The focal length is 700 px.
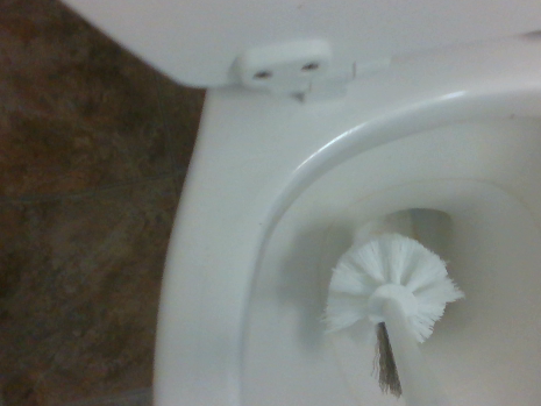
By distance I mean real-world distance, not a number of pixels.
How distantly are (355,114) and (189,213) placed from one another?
0.090m

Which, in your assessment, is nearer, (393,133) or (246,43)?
(246,43)

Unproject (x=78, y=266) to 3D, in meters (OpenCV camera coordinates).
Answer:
(-0.188, 0.063, 0.710)

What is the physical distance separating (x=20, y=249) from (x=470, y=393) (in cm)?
44.5

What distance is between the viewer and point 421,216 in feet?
1.916

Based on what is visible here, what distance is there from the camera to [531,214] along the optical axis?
0.497 meters

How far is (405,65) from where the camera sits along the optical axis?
1.093ft

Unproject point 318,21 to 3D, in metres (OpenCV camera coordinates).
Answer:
(0.018, -0.067, 0.261)

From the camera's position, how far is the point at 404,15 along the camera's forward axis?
0.268 metres

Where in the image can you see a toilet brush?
[396, 289]

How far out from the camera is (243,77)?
0.925 feet

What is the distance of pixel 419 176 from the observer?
0.485 m

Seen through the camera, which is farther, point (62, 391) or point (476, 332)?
point (62, 391)

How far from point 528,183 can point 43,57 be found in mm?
515

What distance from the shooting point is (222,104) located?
13.08 inches

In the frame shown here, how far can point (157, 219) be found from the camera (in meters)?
0.732

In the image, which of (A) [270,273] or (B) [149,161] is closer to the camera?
(A) [270,273]
